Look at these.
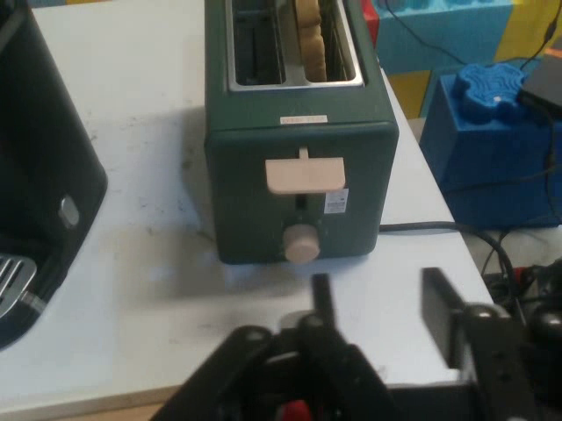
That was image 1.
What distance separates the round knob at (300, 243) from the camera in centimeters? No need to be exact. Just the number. 40
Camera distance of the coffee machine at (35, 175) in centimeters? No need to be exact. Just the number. 39
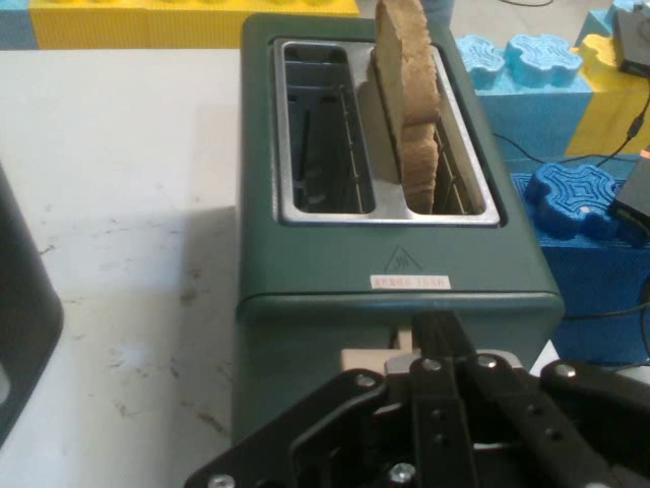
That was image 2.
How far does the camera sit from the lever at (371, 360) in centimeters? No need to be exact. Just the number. 22
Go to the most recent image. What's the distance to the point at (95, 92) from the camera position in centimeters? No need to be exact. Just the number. 56
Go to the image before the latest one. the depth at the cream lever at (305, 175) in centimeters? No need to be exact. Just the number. 33
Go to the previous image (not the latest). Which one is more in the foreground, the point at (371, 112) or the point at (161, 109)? point at (371, 112)
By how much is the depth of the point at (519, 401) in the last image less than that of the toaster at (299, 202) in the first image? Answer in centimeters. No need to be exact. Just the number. 27
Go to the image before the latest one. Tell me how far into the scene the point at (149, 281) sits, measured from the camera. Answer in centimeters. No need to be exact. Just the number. 45
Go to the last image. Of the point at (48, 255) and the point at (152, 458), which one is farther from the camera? point at (48, 255)
